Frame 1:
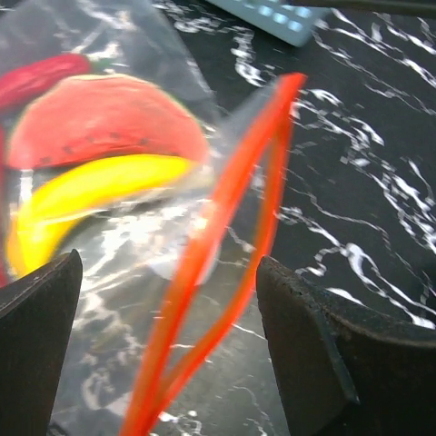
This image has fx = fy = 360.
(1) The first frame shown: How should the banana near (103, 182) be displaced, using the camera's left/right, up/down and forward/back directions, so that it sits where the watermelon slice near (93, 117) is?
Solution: left by 1.0 cm, up by 4.8 cm, forward by 1.6 cm
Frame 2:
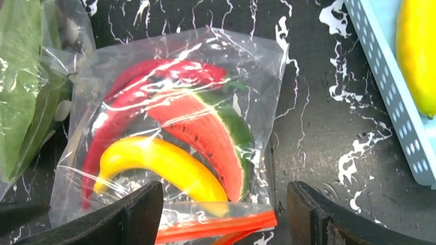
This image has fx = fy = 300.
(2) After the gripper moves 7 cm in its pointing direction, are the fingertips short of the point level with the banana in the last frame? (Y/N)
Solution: Y
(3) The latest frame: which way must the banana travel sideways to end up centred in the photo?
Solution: right
